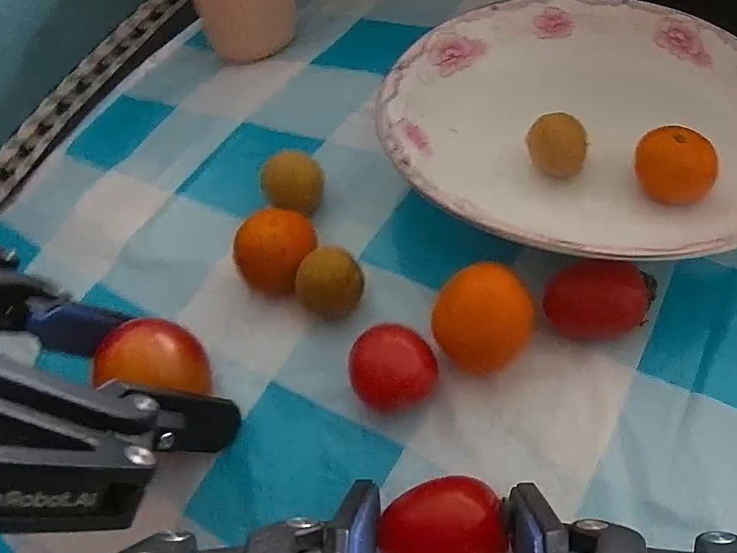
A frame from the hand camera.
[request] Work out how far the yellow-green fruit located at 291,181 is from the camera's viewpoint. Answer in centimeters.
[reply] 22.7 cm
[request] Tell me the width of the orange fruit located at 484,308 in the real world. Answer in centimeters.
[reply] 3.2 cm
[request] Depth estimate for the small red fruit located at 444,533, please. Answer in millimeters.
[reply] 130 mm
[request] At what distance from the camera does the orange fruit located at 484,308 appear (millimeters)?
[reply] 177 mm
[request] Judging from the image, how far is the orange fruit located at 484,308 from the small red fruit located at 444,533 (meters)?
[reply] 0.073 m
